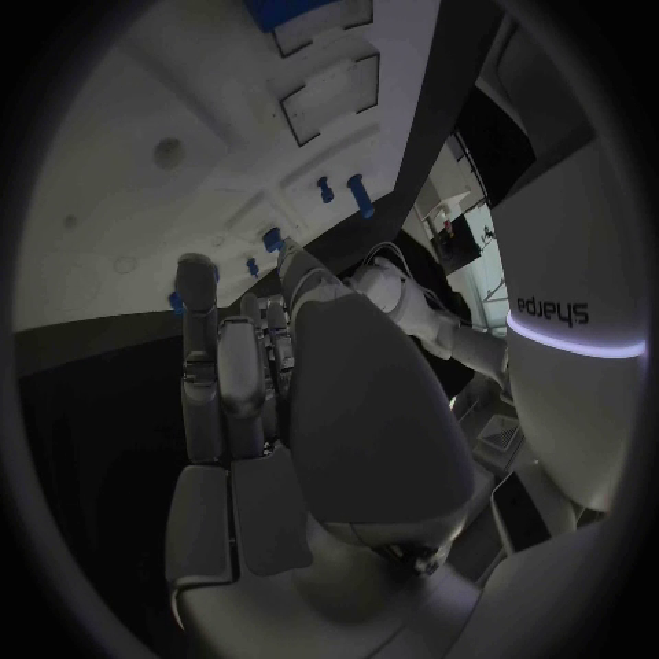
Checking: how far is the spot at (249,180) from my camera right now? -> 0.131 m.
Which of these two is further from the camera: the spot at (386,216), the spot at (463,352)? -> The spot at (463,352).
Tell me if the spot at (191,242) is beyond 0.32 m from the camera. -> No.
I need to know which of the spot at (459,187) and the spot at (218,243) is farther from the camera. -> The spot at (459,187).
